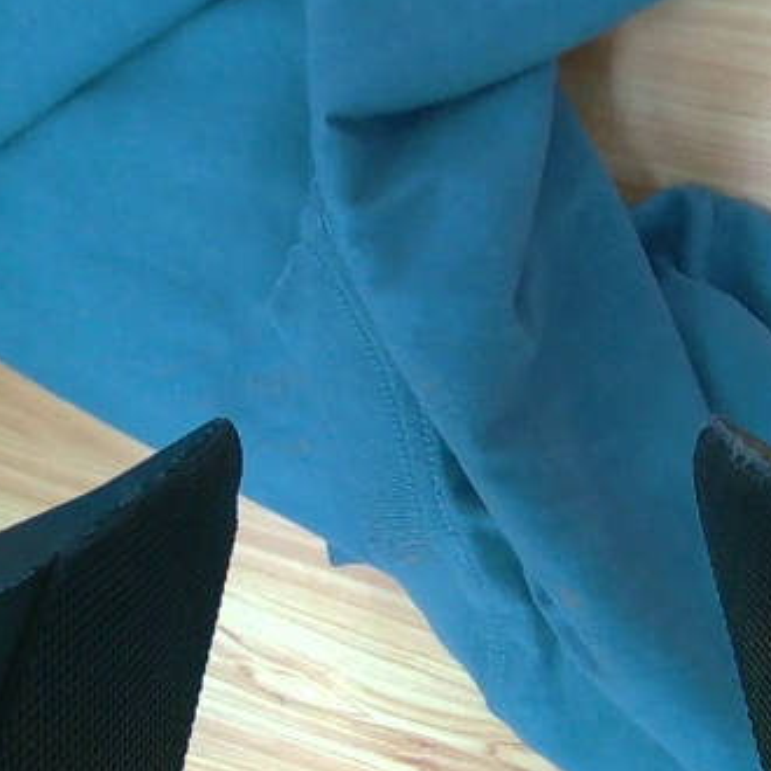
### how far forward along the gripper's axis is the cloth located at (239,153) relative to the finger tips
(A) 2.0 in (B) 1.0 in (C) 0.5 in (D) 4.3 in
(D)

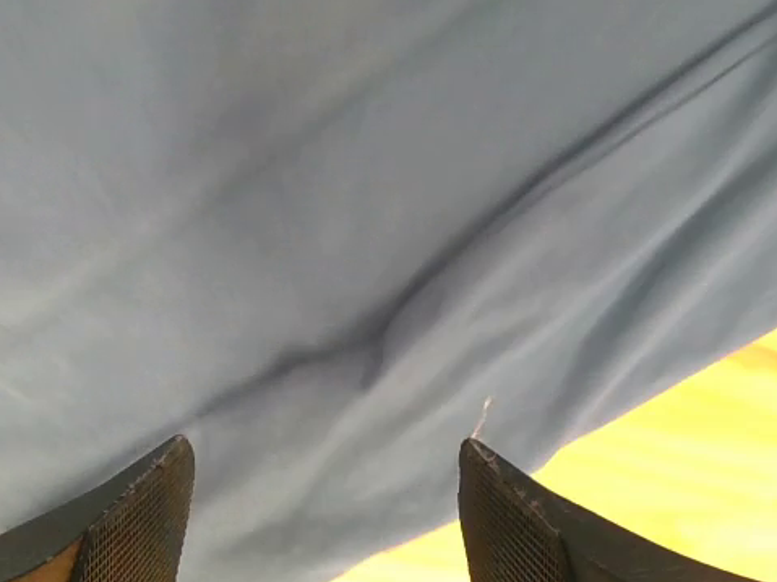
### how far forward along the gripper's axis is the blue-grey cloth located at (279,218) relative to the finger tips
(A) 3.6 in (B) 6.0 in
(A)

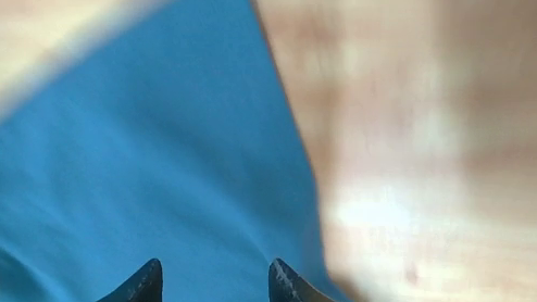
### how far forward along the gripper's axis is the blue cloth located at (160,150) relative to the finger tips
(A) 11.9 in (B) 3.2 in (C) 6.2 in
(B)

